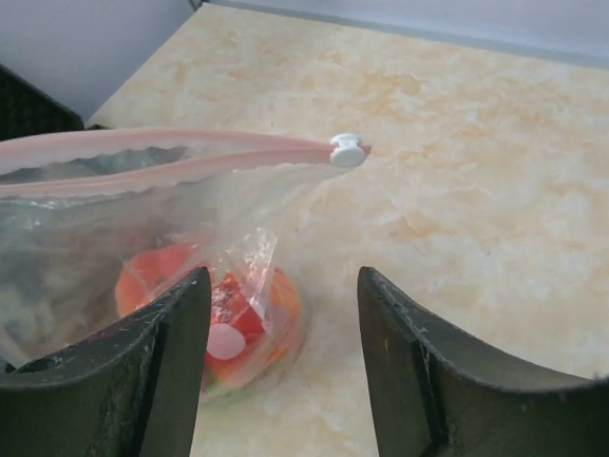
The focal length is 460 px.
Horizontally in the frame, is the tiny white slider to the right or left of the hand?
Right.
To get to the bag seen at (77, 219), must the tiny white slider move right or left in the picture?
Left.
